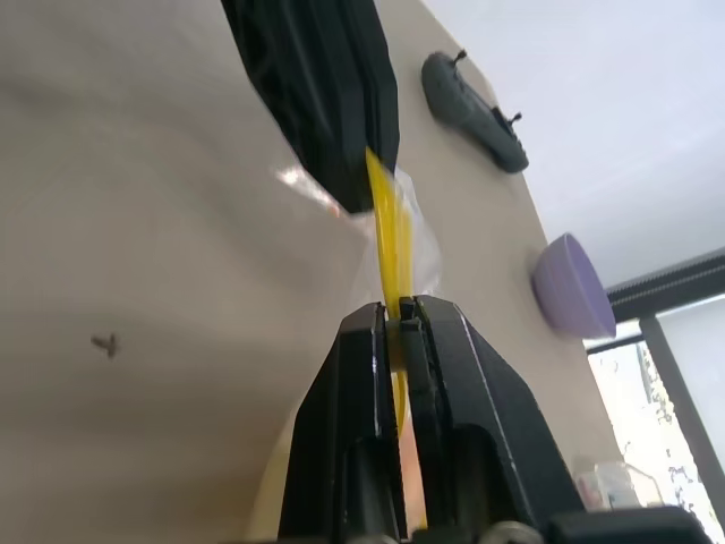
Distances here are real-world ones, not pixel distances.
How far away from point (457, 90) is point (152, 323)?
1.324 ft

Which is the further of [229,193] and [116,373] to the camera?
[229,193]

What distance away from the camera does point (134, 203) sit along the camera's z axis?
0.470 feet

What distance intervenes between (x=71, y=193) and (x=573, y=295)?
448 millimetres

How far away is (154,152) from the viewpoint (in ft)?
0.510

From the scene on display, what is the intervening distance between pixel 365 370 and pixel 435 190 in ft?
1.017

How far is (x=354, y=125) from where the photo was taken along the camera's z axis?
109 mm

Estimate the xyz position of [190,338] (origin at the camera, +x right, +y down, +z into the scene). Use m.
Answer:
(-0.054, 0.021, 0.144)

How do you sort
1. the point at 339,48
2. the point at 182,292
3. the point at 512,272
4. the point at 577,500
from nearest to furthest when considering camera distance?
1. the point at 577,500
2. the point at 339,48
3. the point at 182,292
4. the point at 512,272

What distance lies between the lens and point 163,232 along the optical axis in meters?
0.148

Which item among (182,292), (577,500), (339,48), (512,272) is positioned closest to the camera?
(577,500)

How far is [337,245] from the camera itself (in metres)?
0.224

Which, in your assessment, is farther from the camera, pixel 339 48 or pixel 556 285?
pixel 556 285

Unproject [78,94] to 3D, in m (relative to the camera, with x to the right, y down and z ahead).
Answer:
(-0.088, -0.056, 0.139)

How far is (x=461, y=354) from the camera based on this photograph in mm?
71

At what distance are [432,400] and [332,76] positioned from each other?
7.7 centimetres

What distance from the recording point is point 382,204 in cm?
10.1

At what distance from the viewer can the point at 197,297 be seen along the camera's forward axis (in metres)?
0.151

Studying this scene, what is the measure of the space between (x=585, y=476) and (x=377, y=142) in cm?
39.1

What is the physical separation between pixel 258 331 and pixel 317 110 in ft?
0.295

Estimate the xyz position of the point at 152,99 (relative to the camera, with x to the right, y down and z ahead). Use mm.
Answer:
(-75, -63, 162)

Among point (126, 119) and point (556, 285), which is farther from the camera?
point (556, 285)

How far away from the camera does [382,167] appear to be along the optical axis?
0.372 feet
